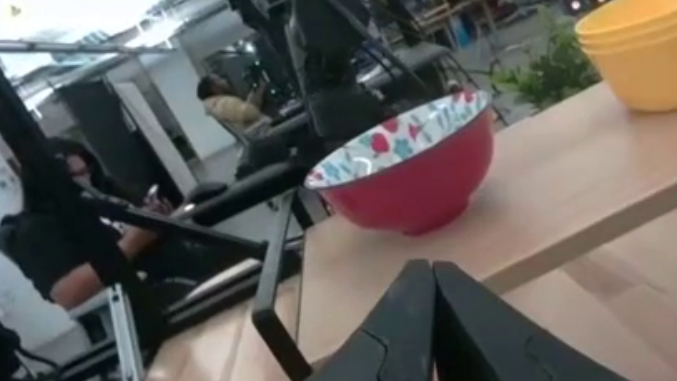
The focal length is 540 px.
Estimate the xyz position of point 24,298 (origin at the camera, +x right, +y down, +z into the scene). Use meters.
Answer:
(-2.026, 0.699, 3.636)

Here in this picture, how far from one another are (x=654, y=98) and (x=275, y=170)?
0.978 metres

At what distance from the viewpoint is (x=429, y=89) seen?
4.056ft

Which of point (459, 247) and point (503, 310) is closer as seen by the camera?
point (503, 310)

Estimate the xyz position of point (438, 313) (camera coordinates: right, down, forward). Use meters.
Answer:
(0.016, 0.020, 0.085)

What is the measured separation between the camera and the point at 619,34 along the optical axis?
284mm

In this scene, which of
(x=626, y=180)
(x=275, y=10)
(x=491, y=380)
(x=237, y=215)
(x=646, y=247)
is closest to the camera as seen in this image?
(x=491, y=380)

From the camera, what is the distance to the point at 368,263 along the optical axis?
318 millimetres

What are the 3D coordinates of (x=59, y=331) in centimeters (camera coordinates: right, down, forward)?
(-184.6, 93.7, 371.8)

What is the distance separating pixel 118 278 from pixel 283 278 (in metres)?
0.497

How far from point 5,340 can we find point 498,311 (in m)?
0.924

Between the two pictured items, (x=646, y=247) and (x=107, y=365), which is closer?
(x=646, y=247)

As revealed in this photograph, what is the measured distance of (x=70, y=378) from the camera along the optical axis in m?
0.826

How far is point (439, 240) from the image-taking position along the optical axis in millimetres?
299

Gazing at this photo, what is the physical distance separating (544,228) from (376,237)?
0.402ft

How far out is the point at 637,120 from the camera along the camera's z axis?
310 millimetres

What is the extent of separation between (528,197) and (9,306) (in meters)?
4.040

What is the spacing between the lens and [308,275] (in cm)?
34.8

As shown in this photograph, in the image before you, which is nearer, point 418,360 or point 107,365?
point 418,360

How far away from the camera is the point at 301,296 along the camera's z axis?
1.056 feet

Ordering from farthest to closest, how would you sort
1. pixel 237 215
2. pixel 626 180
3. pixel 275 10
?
pixel 237 215 > pixel 275 10 > pixel 626 180

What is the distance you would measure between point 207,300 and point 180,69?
131.08 inches

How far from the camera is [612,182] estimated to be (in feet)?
0.851
